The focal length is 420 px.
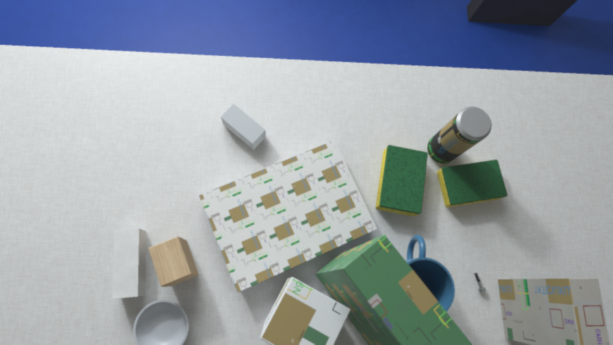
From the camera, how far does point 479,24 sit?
71.41 inches

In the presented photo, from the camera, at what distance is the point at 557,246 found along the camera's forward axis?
718 mm

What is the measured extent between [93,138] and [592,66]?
6.417ft

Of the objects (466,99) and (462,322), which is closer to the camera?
(462,322)

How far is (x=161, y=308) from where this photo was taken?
0.642 m

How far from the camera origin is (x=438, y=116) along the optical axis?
2.503ft

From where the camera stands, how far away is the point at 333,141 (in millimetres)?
699

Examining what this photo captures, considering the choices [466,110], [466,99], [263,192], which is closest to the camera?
[466,110]

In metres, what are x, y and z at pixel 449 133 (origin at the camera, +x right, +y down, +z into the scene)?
(0.218, -0.060, 0.645)

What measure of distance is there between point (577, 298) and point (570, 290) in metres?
0.011

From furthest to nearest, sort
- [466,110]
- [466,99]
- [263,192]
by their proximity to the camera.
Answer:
[466,99]
[263,192]
[466,110]

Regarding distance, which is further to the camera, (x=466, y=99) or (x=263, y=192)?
(x=466, y=99)

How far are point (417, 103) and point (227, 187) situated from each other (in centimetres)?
37.0

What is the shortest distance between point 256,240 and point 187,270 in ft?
0.357

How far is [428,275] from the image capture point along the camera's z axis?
671mm

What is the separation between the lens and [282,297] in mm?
465

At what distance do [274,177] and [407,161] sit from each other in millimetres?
222

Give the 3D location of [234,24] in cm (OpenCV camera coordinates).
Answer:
(-29.5, -60.5, 173.3)

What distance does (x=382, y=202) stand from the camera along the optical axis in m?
0.681

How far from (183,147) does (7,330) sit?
1.224 ft

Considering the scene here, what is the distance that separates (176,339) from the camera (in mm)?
634

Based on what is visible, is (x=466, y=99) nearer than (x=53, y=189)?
No

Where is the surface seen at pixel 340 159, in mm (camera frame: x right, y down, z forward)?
(55, -22, 692)
